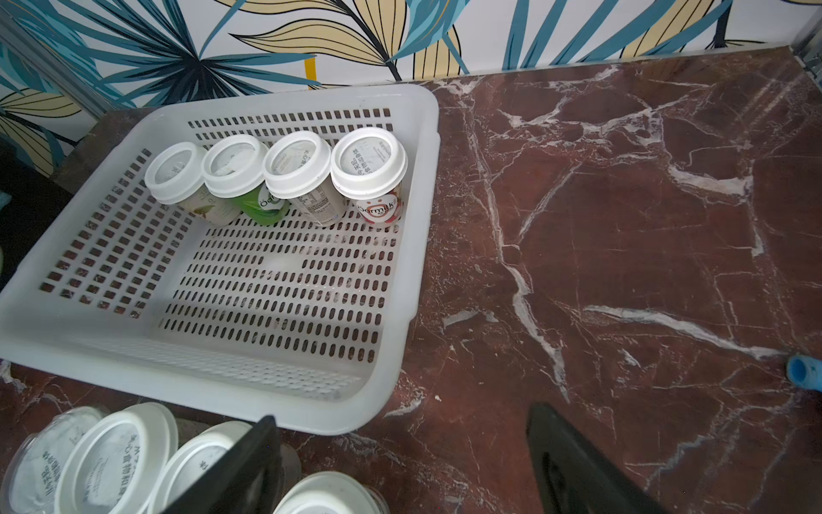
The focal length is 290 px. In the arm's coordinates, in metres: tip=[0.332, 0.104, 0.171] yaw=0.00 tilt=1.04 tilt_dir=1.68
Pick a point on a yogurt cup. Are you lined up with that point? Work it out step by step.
Yogurt cup: at (369, 157)
Going straight down, the gripper lands at: (441, 435)
Error right in the picture ≈ -0.050 m
Error up in the picture ≈ 0.211 m
Picture right, in the arm's axes = (cos(yaw), sin(yaw)) = (cos(0.00), sin(0.00)) = (1.000, 0.000)
Picture up, in the arm's axes = (-sin(yaw), cos(yaw)) = (0.000, 1.000)
Move = error right · picture right + error up · picture up = -0.050 · (1.000, 0.000) + 0.211 · (0.000, 1.000) = (-0.050, 0.211) m
Target = tip + move = (0.332, 0.104) + (-0.050, 0.211) = (0.282, 0.315) m
Length of the move = √((-0.050)² + 0.211²) = 0.217 m
Lined up (within 0.02 m)? 0.217 ≥ 0.02, so no
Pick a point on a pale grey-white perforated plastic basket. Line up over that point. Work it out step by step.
Pale grey-white perforated plastic basket: at (244, 320)
Going straight down, the gripper lands at: (441, 435)
Error right in the picture ≈ -0.203 m
Error up in the picture ≈ 0.097 m
Picture right, in the arm's axes = (cos(yaw), sin(yaw)) = (cos(0.00), sin(0.00)) = (1.000, 0.000)
Picture up, in the arm's axes = (-sin(yaw), cos(yaw)) = (0.000, 1.000)
Move = error right · picture right + error up · picture up = -0.203 · (1.000, 0.000) + 0.097 · (0.000, 1.000) = (-0.203, 0.097) m
Target = tip + move = (0.332, 0.104) + (-0.203, 0.097) = (0.129, 0.201) m
Length of the move = √((-0.203)² + 0.097²) = 0.225 m
Lined up to begin with (within 0.02 m)? 0.225 ≥ 0.02, so no
